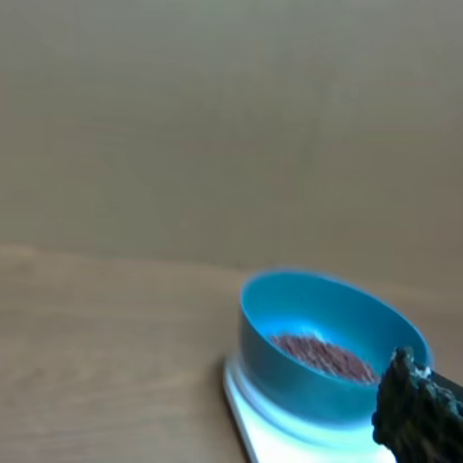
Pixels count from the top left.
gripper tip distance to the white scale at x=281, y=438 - 308 millimetres
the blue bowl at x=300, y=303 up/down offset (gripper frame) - Down by 210 millimetres
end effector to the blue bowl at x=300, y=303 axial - 313 millimetres
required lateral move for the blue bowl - Right
